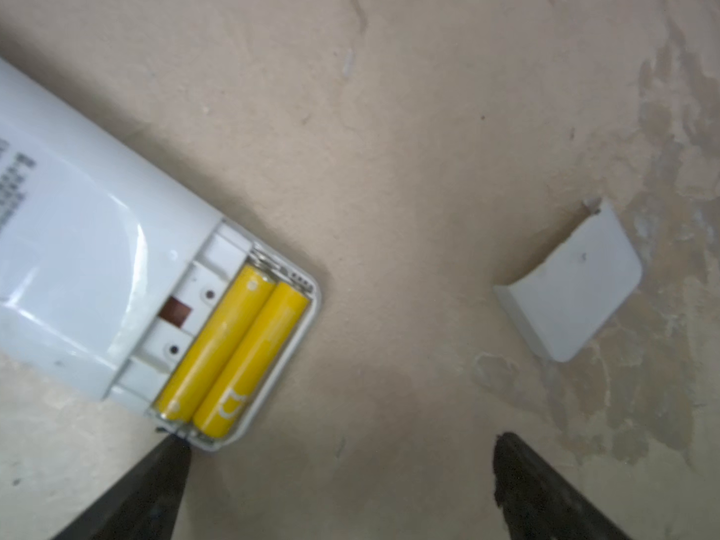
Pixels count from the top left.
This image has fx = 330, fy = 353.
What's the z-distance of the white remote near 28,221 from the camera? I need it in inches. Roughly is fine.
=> 3 inches
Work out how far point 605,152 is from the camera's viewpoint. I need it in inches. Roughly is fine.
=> 6 inches
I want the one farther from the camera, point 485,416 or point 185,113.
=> point 485,416
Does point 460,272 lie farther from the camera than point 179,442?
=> yes
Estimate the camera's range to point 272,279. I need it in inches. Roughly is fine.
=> 4 inches
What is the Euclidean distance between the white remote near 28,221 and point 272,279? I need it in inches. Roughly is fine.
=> 2 inches
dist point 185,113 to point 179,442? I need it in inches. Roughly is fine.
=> 3 inches
